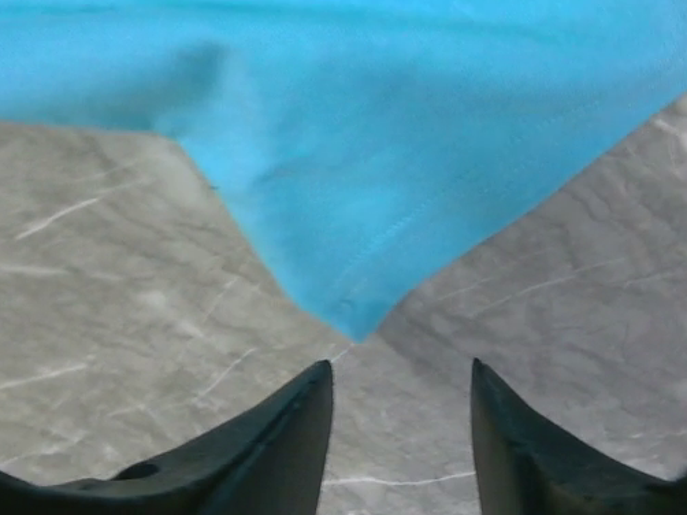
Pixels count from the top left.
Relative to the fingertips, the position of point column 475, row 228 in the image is higher.
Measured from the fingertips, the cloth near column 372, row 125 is 0.066 m away.
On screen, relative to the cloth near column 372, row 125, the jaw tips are lower.
